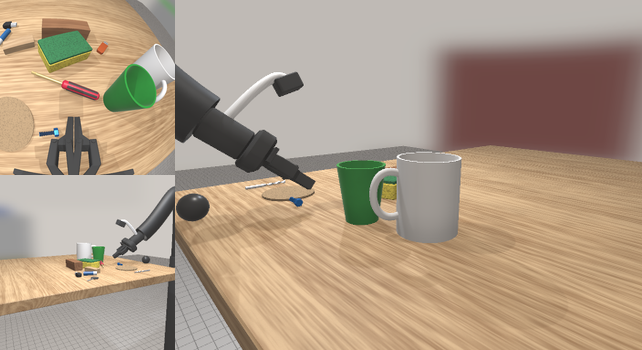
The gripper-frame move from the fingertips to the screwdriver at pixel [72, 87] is 0.2 cm to the left, 1.8 cm up and 5.9 cm forward.
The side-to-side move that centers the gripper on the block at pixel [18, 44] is 11.3 cm to the left.
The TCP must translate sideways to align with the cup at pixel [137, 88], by 11.7 cm to the right.
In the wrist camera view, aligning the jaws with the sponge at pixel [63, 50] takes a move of 1.8 cm to the left and 7.4 cm up.
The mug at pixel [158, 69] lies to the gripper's right.
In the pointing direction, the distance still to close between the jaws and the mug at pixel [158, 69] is 4.8 cm.
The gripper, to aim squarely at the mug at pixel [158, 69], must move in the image up.
